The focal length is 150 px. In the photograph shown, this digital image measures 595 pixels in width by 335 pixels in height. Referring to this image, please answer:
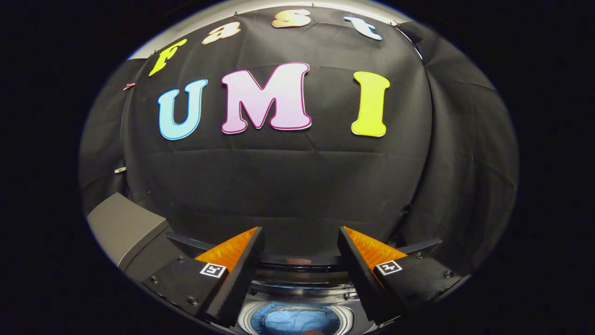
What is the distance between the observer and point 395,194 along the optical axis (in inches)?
23.08

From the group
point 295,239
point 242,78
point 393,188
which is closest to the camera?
point 242,78

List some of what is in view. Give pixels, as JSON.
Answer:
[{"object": "grey slab", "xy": [125, 228]}]

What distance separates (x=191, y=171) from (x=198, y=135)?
0.660ft

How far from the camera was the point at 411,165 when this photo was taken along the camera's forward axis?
547 mm

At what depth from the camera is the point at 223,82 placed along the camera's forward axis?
447mm

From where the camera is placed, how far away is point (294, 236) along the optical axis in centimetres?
66.1

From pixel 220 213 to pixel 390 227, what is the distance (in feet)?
2.943

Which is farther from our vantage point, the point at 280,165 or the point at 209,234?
the point at 209,234

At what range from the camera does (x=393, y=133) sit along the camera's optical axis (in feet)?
1.673

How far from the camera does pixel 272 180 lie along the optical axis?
57.4cm

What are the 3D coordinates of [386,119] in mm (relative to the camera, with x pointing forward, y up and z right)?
(493, 228, 338)

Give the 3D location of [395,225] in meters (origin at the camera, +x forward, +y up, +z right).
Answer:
(0.646, -0.353, 0.517)

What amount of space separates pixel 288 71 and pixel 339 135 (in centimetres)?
34.1

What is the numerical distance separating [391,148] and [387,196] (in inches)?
9.84

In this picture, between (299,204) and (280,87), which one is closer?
(280,87)

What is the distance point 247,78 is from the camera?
447 millimetres

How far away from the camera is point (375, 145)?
20.74 inches
